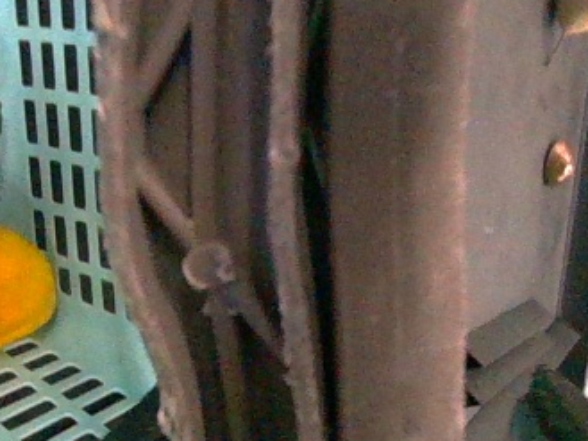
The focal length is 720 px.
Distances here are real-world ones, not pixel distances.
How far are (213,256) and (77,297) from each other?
298 mm

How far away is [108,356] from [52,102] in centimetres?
12.1

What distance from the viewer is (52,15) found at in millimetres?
315

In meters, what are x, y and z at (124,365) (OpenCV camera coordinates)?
(-0.080, 0.068, 0.336)

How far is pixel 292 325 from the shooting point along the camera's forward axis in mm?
73

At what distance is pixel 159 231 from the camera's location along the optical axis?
0.07 metres

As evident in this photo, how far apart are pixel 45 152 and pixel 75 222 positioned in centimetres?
3.6

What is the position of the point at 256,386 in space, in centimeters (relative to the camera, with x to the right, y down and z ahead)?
(-0.4, 1.8, 7.7)

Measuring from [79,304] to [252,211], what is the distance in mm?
300

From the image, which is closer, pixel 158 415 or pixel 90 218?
pixel 158 415

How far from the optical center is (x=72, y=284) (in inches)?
13.91

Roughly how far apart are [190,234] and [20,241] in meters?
0.28

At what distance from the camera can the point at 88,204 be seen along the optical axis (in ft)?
1.09

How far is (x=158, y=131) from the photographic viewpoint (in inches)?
2.91

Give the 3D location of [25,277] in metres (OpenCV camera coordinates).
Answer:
(-0.121, 0.026, 0.323)

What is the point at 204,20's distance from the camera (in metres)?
0.07

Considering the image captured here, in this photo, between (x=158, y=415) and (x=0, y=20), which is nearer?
(x=158, y=415)

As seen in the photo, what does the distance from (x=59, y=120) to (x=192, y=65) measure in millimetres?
276

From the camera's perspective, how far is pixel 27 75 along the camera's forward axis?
33.2 centimetres

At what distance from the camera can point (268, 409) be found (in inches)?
3.03
